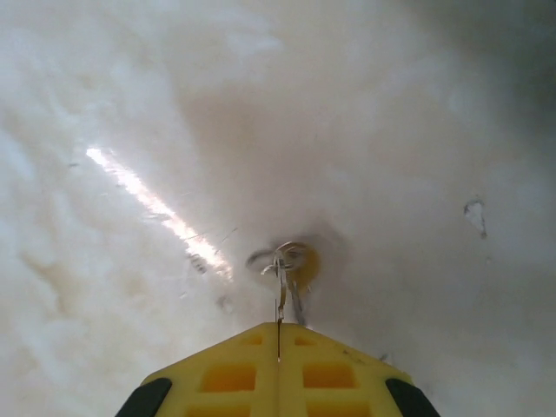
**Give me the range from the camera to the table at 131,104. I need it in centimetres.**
10.3 centimetres

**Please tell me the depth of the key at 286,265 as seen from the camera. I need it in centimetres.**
10.7 centimetres

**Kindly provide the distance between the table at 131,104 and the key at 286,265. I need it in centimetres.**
6.8 centimetres

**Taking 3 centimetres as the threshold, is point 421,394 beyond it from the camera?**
yes

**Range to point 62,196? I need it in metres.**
0.111 metres

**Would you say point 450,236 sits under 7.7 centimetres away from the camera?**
no

